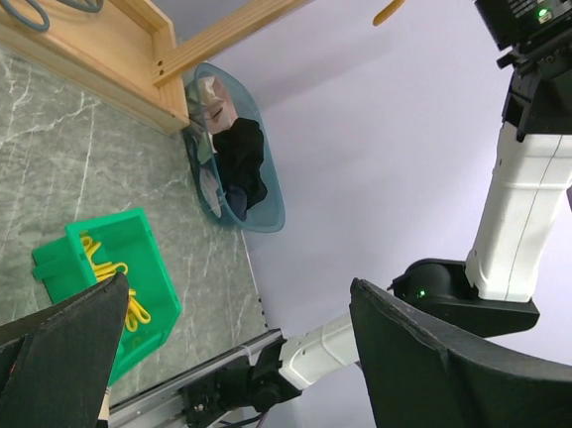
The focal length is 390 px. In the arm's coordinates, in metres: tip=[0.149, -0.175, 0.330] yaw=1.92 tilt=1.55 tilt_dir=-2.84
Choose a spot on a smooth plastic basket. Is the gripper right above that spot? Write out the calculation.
Smooth plastic basket: at (63, 269)
Spot straight below the gripper: left of the image
Gap right in the image ≈ 0.091 m
Gap up in the image ≈ 0.137 m
Image right, in the arm's axes = (cos(yaw), sin(yaw)) = (cos(1.92), sin(1.92)) = (-0.342, 0.940)
Image up, in the arm's axes = (-sin(yaw), cos(yaw)) = (-0.940, -0.342)
Move = gap right × image right + gap up × image up = 0.091 × (-0.342, 0.940) + 0.137 × (-0.940, -0.342) = (-0.160, 0.039) m
Goal = tip + move = (0.149, -0.175) + (-0.160, 0.039) = (-0.011, -0.136) m
Length of the move = √((-0.160)² + 0.039²) = 0.165 m
Lined up (within 0.02 m)? 0.165 ≥ 0.02, so no
